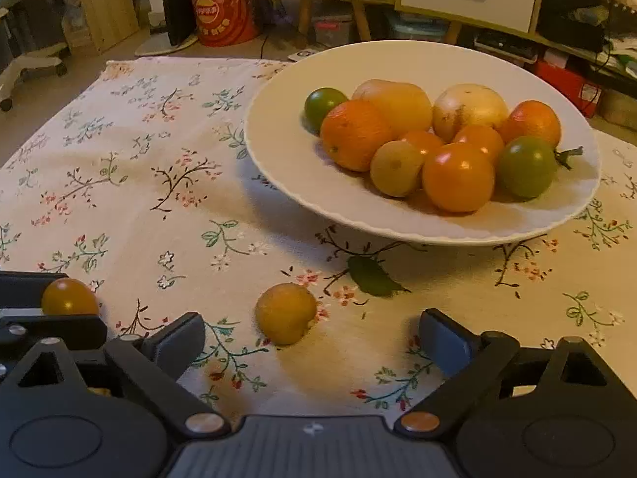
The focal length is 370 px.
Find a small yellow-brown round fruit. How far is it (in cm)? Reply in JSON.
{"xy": [286, 308], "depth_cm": 14.3}
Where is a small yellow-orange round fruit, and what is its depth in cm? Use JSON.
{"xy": [457, 175], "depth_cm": 14.1}
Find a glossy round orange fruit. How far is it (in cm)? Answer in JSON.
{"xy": [531, 118], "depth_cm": 15.6}
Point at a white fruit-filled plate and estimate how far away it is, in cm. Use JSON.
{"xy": [283, 149], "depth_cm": 18.8}
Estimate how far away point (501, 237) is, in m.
0.12
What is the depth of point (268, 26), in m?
1.17
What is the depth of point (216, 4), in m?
1.03
